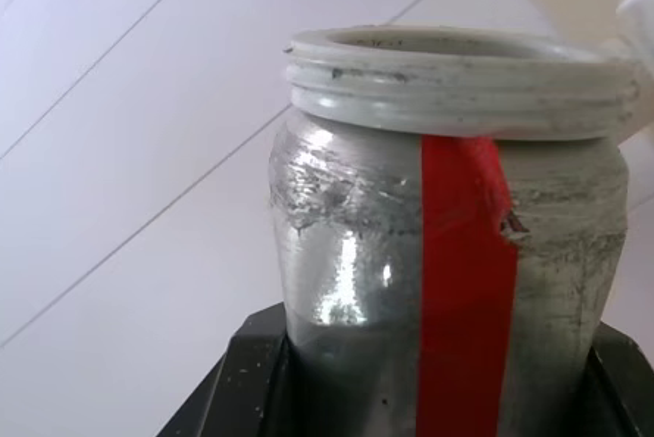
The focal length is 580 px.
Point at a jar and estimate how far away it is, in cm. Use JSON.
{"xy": [440, 364], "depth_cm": 6.6}
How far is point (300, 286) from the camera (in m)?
0.071
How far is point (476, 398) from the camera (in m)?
0.068
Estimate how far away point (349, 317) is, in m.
0.067
